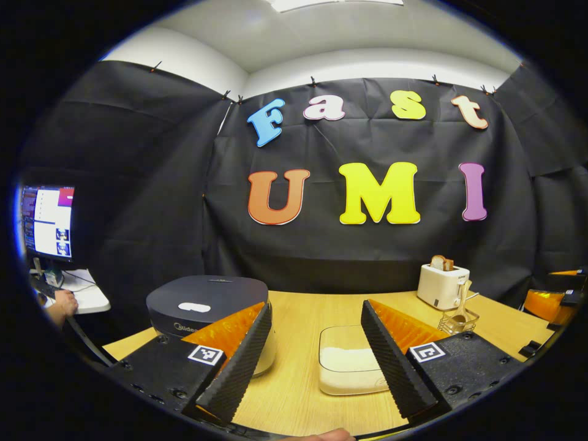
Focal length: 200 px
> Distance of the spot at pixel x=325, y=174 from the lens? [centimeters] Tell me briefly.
About 80.7 centimeters.
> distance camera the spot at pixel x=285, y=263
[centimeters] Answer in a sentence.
The spot at pixel x=285, y=263 sits about 82.3 centimeters away.
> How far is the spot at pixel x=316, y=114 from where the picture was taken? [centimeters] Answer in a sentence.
It's 84.3 centimeters away.
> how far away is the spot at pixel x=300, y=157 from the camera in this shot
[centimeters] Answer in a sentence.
The camera is 86.2 centimeters from the spot at pixel x=300, y=157.
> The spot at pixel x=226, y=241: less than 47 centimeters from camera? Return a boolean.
False
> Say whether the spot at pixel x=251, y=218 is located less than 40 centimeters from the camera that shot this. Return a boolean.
False
